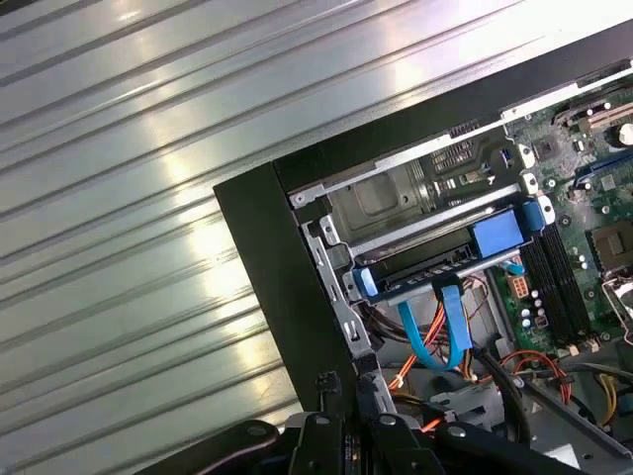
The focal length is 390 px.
The disk at (435,259) and the point at (577,308) differ in depth, and the closer of them is the disk at (435,259).
The 3D distance between the disk at (435,259) and the point at (258,108) comes to 24.0 cm.
The distance from the camera to the point at (93,423) comes out to 39.1 cm.
As for the point at (519,198) and the point at (579,98), the farther away is the point at (579,98).
For the point at (258,108) versus the point at (256,181), the deeper object is the point at (258,108).
The depth at the point at (146,311) is 38.7 cm.
The real-world distance between the point at (519,198) and the point at (93,423) is approximately 43.4 cm.
